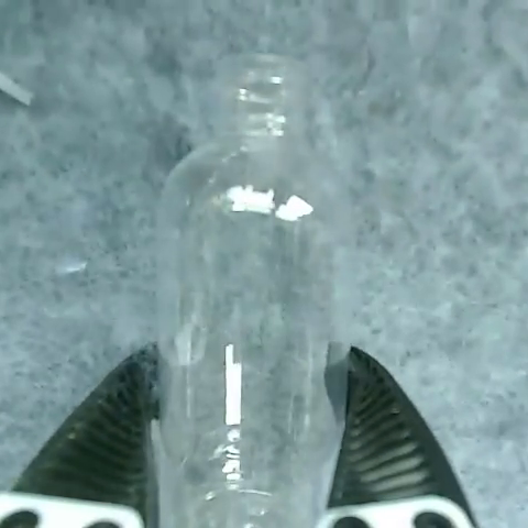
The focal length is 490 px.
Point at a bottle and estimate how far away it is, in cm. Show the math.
Location: (253, 219)
Opposite edges: (158, 291), (339, 291)
Size in pixels = 339 - 158 = 181 px
Actual size ≈ 4.4 cm
Distance = focal length × actual size / size in pixels = 490 × 4.4 / 181 = 11.9 cm
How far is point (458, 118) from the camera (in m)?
0.117
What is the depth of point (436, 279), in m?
0.126
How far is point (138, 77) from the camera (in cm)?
11.5
